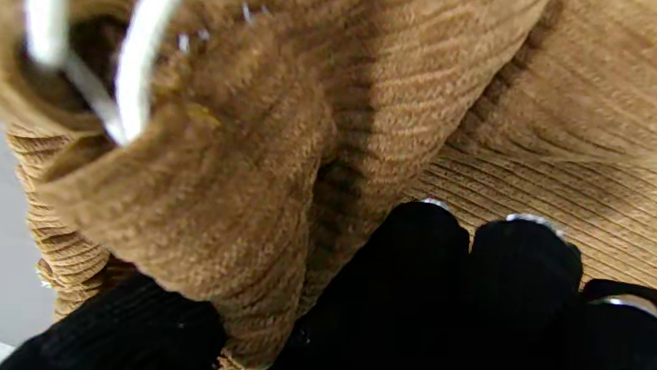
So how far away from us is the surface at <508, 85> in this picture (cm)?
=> It's 9.9 cm away.
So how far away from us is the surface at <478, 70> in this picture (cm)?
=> It's 8.7 cm away.
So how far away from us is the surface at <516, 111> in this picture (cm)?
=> It's 10.2 cm away.
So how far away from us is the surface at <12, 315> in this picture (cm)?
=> It's 30.2 cm away.
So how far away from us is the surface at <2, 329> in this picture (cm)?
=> It's 34.0 cm away.
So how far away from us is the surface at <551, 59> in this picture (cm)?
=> It's 9.3 cm away.
